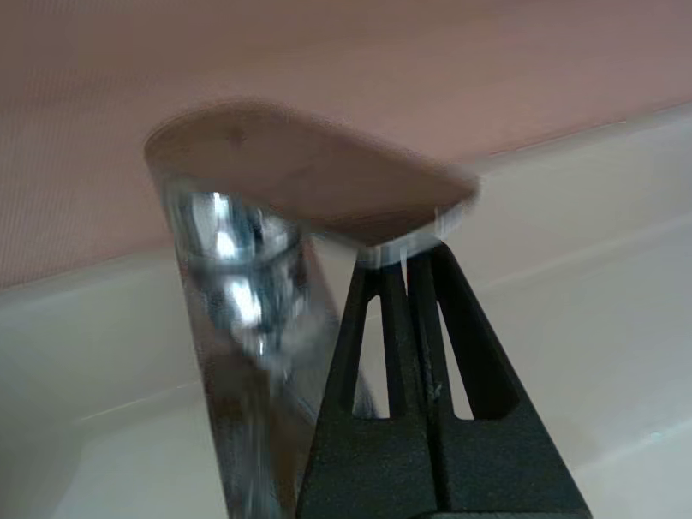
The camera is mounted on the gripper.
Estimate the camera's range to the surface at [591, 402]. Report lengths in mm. 269
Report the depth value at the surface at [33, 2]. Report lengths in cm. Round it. 19
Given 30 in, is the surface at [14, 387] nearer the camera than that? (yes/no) Yes
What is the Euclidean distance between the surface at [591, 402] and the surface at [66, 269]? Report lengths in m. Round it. 0.26
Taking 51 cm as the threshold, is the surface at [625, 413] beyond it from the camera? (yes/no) No
